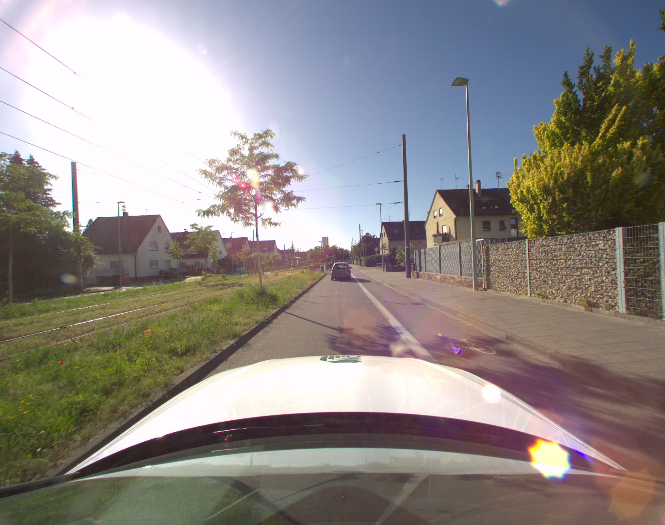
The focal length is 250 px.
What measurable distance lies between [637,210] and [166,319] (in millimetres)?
13210

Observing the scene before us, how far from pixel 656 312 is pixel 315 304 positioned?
26.7ft

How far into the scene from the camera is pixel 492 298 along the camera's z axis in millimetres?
8272

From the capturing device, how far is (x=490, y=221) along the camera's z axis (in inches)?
1252

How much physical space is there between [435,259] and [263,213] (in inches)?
423

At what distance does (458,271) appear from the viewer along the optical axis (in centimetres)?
1248

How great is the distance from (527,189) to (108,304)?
52.3 feet

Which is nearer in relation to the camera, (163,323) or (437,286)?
(163,323)

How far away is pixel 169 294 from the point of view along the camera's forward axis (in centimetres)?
1275

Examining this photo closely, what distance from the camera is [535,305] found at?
6776 mm

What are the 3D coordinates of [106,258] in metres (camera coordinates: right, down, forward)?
(-31.86, -0.35, 34.38)

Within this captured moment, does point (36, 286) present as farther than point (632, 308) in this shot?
Yes

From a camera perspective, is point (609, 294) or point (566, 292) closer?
point (609, 294)

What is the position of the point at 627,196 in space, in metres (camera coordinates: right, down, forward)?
(7.62, -1.67, 6.52)

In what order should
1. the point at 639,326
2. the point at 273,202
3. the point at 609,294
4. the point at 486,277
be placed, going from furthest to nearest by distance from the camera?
the point at 486,277 → the point at 273,202 → the point at 609,294 → the point at 639,326

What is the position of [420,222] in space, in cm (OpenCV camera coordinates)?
(2040, -924, 6114)

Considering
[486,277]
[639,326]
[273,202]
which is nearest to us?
[639,326]

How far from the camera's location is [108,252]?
34.0 metres

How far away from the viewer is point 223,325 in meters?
5.44

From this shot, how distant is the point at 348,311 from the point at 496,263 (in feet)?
20.0

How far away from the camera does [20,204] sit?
29.8 ft

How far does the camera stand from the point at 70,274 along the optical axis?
2113cm

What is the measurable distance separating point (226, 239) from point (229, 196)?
72.9m
